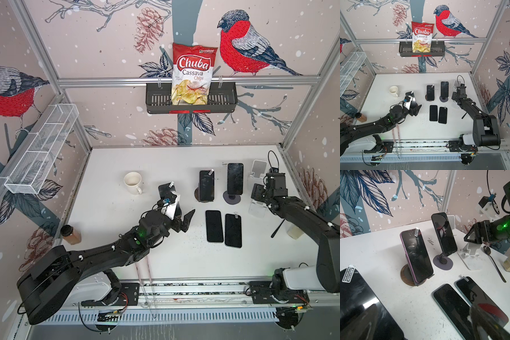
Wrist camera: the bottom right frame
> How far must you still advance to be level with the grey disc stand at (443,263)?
About 26.8 centimeters.
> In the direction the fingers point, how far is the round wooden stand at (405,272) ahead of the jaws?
About 20.0 centimeters.
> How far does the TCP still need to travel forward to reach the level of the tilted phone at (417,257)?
About 18.7 centimeters.
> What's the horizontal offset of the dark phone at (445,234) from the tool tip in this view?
Right 8.4 centimeters.
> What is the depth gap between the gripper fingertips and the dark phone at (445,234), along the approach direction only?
About 27.5 centimeters.
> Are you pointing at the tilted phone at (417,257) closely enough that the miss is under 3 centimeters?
Nope.
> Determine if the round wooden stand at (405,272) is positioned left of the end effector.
Yep.
